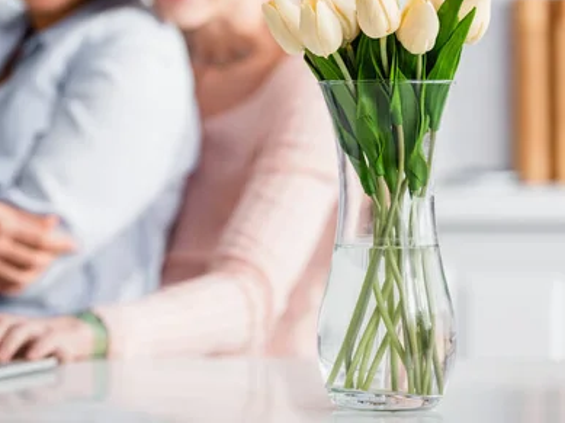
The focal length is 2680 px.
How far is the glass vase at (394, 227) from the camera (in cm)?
208.5
